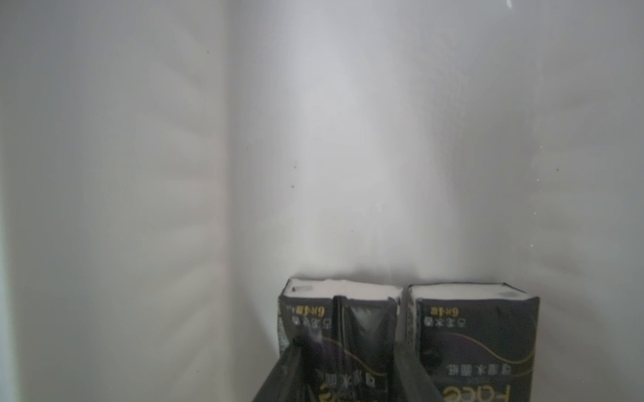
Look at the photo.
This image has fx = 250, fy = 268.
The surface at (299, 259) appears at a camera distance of 11 centimeters.
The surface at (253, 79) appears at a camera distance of 11 centimeters.
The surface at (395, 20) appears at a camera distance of 11 centimeters.
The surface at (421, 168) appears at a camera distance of 11 centimeters.
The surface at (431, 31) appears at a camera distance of 11 centimeters.
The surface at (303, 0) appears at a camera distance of 11 centimeters.
